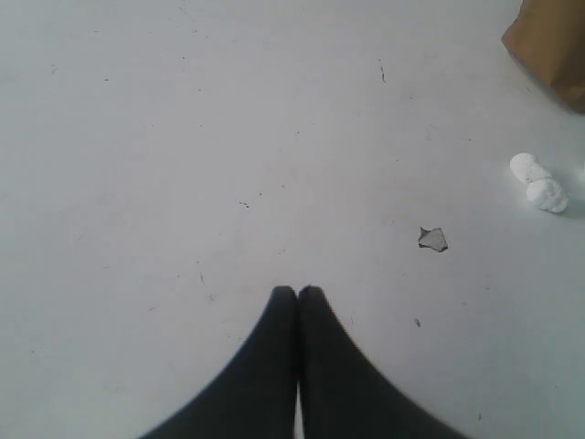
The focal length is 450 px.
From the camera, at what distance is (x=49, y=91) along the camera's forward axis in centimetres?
42.5

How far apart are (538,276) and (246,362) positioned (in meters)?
0.293

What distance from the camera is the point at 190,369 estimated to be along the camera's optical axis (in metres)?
0.258

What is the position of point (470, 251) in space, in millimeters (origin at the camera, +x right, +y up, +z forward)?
(127, -38, 323)

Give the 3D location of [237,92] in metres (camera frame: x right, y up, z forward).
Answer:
(-0.053, 0.104, 0.438)

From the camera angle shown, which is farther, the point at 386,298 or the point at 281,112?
the point at 281,112

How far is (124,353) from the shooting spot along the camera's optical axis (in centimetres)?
26.3

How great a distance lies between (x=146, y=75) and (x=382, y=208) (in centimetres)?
27.1

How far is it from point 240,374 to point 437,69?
1.549 feet

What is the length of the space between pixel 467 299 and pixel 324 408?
259 millimetres

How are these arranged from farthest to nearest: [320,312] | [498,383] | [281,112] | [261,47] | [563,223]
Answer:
[261,47] → [281,112] → [563,223] → [498,383] → [320,312]

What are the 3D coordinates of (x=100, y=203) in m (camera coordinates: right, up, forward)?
(-0.143, -0.003, 0.337)

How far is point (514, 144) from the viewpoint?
406 millimetres

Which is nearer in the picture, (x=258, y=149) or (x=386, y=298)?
(x=386, y=298)

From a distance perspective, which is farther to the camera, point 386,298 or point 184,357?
point 386,298

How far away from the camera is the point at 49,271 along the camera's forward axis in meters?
0.297

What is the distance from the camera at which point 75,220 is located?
32.6cm

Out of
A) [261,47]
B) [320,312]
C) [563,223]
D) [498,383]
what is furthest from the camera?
[261,47]

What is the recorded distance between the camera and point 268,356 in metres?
0.082

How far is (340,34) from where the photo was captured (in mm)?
525

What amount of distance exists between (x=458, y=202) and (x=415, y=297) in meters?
0.099

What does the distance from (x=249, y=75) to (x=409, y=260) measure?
0.254 metres

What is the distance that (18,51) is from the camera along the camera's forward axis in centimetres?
46.8
